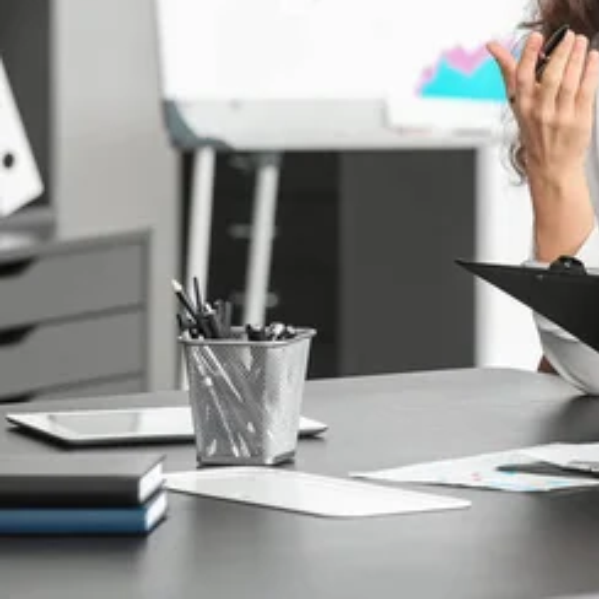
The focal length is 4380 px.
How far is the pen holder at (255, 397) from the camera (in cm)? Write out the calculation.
Edges: (244, 336), (244, 466)
Physical span ~ 10.0 cm
Span in pixels = 466 - 336 = 130 px
Depth = focal length * physical span / span in pixels = 4380 * 10.0 / 130 = 336.9 cm
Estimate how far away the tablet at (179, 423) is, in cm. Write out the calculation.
Edges: (20, 431), (315, 419)
Physical span ~ 23.7 cm
Span in pixels = sqrt((315 - 20)**2 + (431 - 419)**2) = 295 px
Depth = focal length * physical span / span in pixels = 4380 * 23.7 / 295 = 351.9 cm
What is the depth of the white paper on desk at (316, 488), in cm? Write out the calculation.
Edges: (167, 474), (438, 511)
Physical span ~ 20.2 cm
Span in pixels = sqrt((438 - 167)**2 + (511 - 474)**2) = 274 px
Depth = focal length * physical span / span in pixels = 4380 * 20.2 / 274 = 322.9 cm
